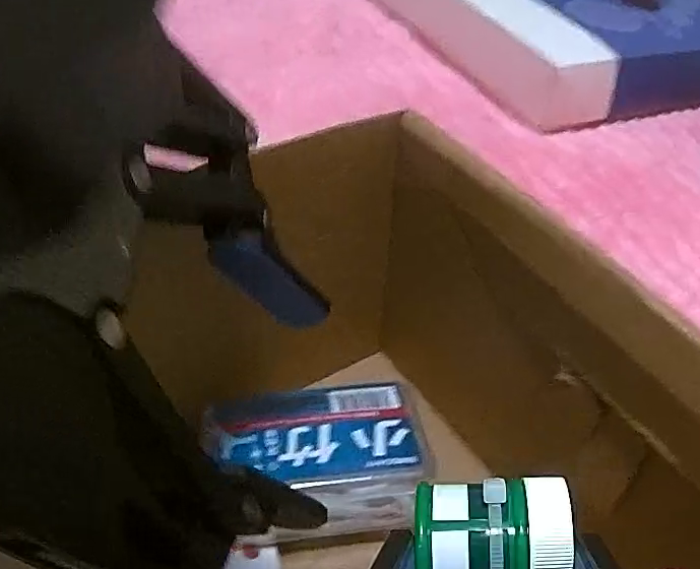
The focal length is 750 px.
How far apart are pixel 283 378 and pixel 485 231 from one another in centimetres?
12.2

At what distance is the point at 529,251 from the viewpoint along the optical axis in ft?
0.746

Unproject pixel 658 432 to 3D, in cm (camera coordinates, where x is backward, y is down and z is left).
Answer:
(-20.0, 4.1, -8.7)

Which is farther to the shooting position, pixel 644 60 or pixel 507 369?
pixel 644 60

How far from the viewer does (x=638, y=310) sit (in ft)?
0.644

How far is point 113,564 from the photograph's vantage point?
0.136 m

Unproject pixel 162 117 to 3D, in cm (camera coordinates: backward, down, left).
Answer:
(-18.7, -4.2, 4.8)

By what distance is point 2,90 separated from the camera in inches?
2.87

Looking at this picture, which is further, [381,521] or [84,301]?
[381,521]

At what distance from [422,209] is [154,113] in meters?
0.119

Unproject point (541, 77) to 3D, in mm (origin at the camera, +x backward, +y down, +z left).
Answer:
(-490, -141, -124)

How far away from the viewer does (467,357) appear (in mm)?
279

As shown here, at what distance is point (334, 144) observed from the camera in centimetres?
26.5

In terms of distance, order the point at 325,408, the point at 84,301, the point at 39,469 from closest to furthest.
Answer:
the point at 39,469
the point at 84,301
the point at 325,408

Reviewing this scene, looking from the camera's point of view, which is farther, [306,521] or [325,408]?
[325,408]

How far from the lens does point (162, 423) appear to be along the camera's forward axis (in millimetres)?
157

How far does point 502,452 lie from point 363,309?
0.087 m

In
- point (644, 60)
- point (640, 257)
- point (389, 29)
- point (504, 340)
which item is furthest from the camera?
point (389, 29)

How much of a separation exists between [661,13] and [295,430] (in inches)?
19.12

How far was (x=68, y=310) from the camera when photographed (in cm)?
14.4

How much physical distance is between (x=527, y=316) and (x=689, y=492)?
7.5cm

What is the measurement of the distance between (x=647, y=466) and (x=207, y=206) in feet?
0.477

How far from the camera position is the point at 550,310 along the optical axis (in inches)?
8.93
